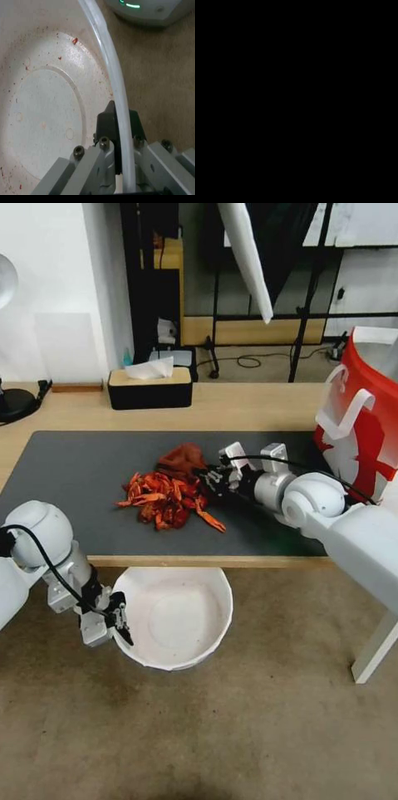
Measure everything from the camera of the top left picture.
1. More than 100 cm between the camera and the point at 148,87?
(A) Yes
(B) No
B
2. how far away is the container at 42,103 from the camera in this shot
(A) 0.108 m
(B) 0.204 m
B
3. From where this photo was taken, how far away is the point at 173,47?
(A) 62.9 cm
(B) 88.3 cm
A
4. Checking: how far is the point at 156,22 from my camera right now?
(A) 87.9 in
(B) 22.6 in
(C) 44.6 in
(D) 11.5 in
B
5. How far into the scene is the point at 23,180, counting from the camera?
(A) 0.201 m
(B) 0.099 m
A
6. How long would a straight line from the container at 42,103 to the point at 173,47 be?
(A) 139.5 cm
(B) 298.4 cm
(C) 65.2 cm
C
